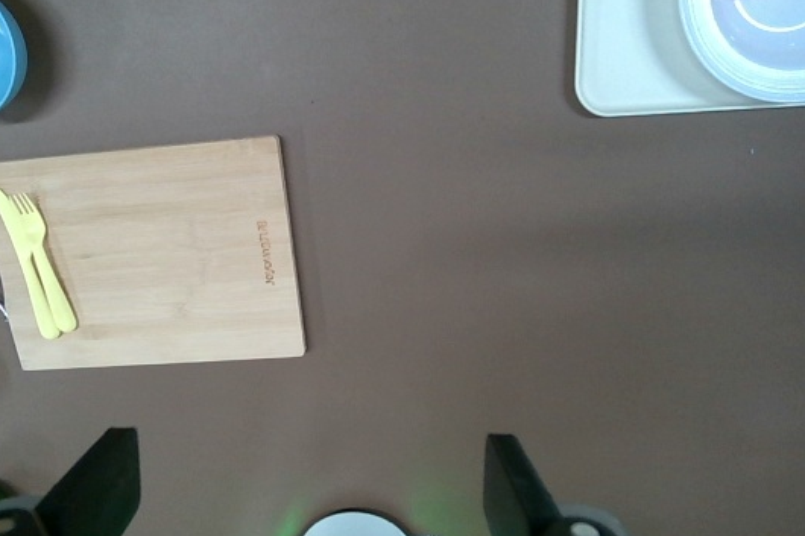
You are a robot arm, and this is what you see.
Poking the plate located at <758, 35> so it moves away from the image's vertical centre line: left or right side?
left
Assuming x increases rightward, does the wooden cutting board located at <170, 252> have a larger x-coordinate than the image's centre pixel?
no
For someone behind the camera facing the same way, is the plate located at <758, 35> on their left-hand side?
no
